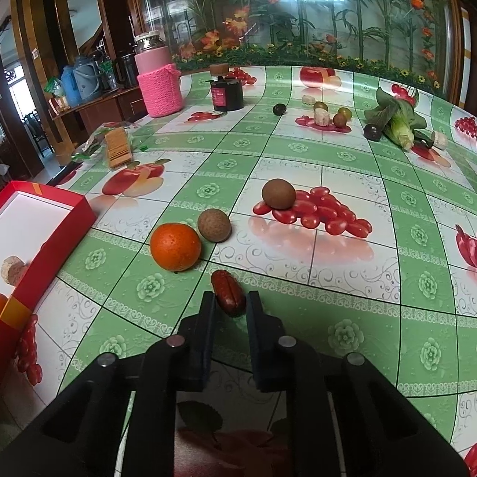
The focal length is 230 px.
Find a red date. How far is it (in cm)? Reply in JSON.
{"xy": [228, 292], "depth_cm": 12.3}
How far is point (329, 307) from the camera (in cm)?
12.1
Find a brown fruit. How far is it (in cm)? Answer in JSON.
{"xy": [214, 224], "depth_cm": 14.9}
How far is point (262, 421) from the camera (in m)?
0.084
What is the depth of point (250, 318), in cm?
9.8
